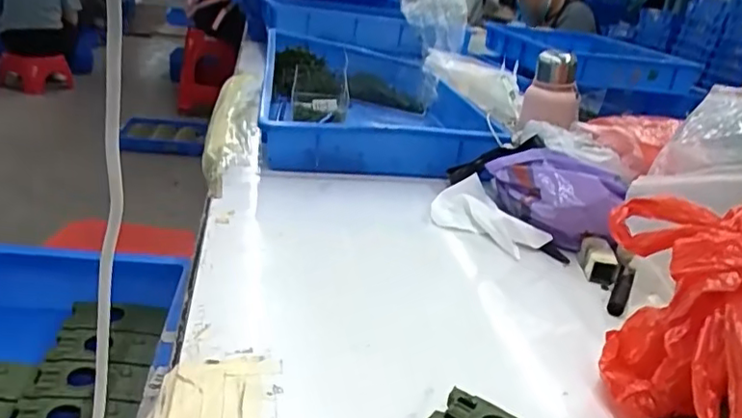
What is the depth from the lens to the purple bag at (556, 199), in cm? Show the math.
Edge pixels: (484, 167), (608, 217)
Physical size across the line of sight ≈ 15.9 cm
Apparent size = √((608 − 484)² + (217 − 167)²) = 134 px
Focal length ≈ 590 px
Depth = focal length × physical size / apparent size = 590 × 15.9 / 134 = 70.0 cm
